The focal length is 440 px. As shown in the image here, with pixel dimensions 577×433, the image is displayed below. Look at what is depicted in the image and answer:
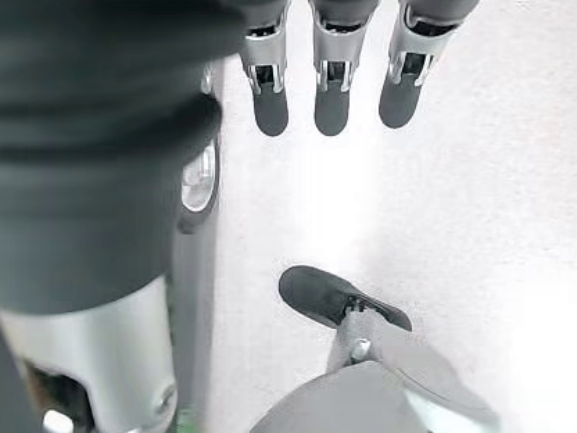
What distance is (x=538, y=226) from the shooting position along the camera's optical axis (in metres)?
0.574

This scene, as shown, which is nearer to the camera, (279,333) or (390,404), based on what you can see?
(390,404)

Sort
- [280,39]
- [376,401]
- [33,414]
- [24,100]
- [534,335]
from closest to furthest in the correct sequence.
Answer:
[24,100], [280,39], [376,401], [33,414], [534,335]

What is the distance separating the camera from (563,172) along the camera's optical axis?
1.904ft

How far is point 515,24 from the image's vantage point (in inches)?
24.61

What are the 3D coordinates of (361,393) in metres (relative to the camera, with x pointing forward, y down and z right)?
(0.200, 0.082, 0.033)

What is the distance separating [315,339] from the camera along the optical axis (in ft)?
1.956

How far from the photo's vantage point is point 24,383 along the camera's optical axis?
0.262 metres

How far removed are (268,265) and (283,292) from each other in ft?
0.172

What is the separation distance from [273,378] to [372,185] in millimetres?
301

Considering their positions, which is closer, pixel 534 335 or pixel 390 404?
pixel 390 404

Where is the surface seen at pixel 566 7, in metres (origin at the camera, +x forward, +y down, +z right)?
(0.617, -0.280, 0.374)

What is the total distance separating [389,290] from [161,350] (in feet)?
1.770

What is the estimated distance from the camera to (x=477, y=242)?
0.582 metres

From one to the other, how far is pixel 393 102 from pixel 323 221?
0.444m

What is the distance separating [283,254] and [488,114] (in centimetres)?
33.7

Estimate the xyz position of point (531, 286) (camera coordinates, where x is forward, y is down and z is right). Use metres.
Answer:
(0.563, 0.089, 0.306)

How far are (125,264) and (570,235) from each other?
0.628m

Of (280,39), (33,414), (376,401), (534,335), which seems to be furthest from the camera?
(534,335)

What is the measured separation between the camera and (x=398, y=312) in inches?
22.72

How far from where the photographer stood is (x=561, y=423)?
535 millimetres

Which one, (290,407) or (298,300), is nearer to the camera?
(290,407)

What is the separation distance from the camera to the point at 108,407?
0.076 metres
